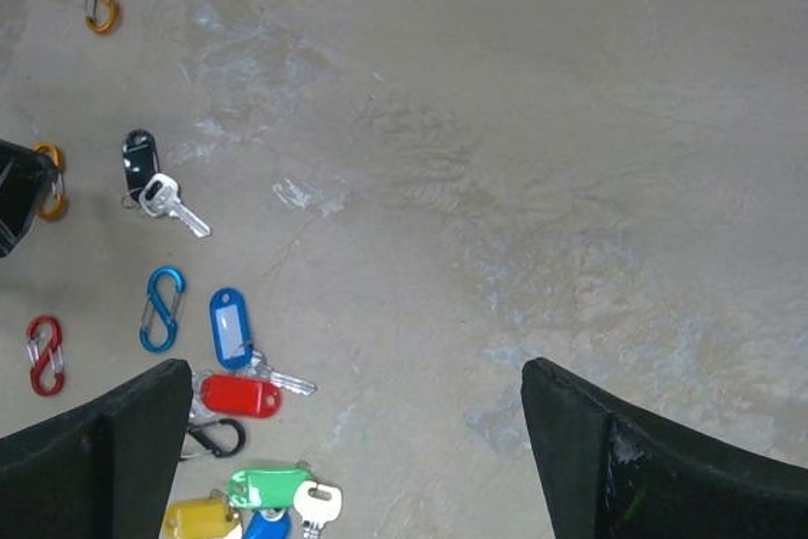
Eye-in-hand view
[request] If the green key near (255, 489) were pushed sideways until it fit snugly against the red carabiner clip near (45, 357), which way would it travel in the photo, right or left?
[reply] left
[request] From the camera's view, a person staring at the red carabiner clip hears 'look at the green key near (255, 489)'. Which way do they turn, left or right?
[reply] right
